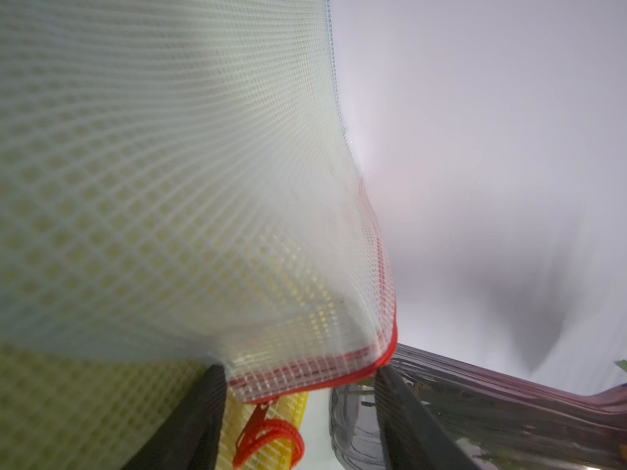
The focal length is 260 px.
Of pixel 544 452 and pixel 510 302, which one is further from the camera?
pixel 510 302

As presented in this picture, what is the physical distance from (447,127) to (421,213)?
0.246ft

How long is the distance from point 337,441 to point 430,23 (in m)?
0.297

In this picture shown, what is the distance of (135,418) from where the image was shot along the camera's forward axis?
0.230ft

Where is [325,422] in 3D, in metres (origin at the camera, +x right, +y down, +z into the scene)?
(0.009, 0.133, 0.202)

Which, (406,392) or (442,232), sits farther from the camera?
(442,232)

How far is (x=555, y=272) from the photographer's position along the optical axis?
25.2 centimetres

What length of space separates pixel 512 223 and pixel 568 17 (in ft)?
0.458

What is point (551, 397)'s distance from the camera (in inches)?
7.74

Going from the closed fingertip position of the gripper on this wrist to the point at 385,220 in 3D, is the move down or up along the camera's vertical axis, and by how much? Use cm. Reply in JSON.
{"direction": "up", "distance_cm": 6.3}

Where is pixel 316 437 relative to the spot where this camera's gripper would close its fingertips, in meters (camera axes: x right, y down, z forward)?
(0.005, 0.085, 0.091)

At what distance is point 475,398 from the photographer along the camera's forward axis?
0.196 metres

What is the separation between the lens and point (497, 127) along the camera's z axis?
0.207 metres

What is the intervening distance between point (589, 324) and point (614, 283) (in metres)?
0.050

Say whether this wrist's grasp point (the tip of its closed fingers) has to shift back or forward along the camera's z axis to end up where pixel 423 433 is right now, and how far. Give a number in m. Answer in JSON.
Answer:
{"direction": "back", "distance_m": 0.030}

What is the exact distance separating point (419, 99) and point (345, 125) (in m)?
0.061

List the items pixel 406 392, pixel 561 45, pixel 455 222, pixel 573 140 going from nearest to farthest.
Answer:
pixel 406 392, pixel 561 45, pixel 573 140, pixel 455 222

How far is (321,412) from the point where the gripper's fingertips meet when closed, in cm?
12.5

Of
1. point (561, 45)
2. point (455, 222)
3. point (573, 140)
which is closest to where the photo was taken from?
point (561, 45)

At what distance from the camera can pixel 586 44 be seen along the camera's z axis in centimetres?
17.2

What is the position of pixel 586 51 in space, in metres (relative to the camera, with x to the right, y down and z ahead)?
(0.176, -0.111, 0.174)

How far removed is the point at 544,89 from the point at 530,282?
0.541ft

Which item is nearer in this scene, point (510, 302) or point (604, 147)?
point (604, 147)

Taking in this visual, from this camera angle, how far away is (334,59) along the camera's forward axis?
0.680ft

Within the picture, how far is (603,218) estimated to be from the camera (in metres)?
0.220

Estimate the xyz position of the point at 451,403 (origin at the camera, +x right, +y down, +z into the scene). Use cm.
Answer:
(10.0, 11.4, 19.6)

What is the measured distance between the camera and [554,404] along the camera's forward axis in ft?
0.632
